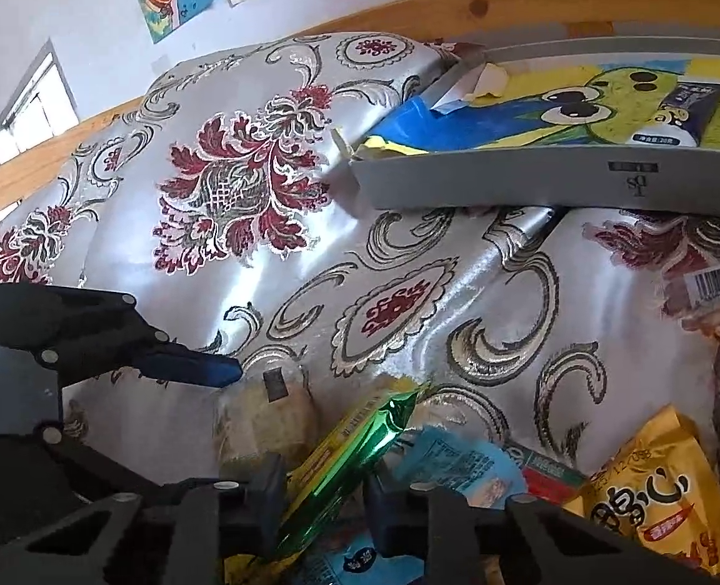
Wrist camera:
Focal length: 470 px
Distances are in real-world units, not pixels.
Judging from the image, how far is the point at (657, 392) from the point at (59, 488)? 21.2 centimetres
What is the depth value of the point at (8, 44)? 107.5 centimetres
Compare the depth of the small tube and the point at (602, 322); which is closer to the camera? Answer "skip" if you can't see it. the point at (602, 322)
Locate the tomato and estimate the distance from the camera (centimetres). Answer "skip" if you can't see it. skip
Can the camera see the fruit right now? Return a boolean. false
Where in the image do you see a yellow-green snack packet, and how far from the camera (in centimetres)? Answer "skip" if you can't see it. (349, 455), 11.7 centimetres
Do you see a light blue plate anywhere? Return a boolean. false
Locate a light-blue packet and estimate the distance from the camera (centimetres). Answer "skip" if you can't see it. (457, 465), 12.2 centimetres
